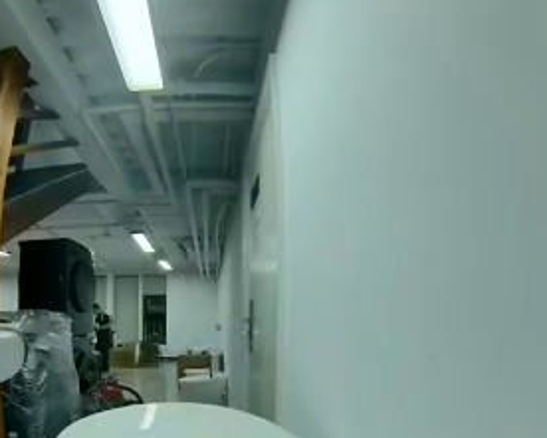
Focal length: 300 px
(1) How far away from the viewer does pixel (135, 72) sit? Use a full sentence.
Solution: The distance from the camera to pixel (135, 72) is 1.18 m.
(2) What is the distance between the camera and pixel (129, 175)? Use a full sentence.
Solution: Pixel (129, 175) sits 2.36 m from the camera.
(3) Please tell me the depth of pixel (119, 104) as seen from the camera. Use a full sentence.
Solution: Judging by eye, pixel (119, 104) is 1.47 m from the camera.
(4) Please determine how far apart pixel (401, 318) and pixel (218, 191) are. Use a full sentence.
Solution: The actual distance between pixel (401, 318) and pixel (218, 191) is close to 2.04 m.
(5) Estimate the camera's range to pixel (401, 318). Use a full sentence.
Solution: The photo places pixel (401, 318) at a depth of 0.36 m.
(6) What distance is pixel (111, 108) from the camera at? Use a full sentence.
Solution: Seen from the camera, pixel (111, 108) lies at a depth of 1.47 m.
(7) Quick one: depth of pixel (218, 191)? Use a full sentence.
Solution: The camera sees pixel (218, 191) at a depth of 2.29 m.
